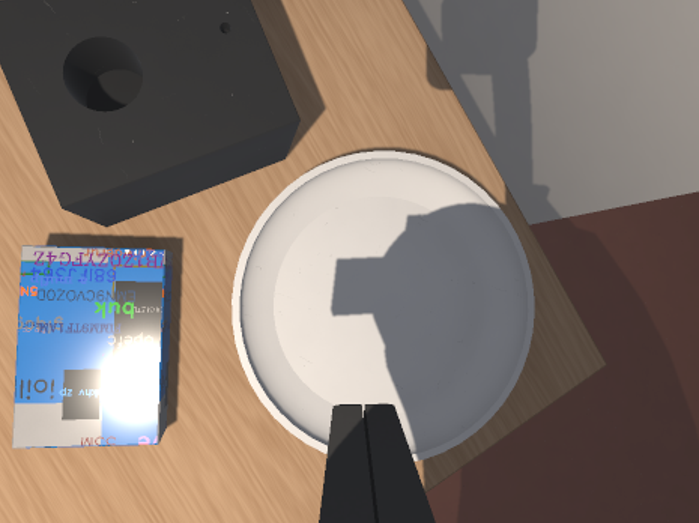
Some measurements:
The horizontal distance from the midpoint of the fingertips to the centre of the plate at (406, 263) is 0.064 m.
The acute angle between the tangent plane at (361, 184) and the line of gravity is 65°.
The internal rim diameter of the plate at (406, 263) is 0.175 m.
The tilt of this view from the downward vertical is 13°.
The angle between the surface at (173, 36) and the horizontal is 0°.
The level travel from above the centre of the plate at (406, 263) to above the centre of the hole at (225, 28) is 0.161 m.
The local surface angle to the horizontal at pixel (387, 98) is 0°.
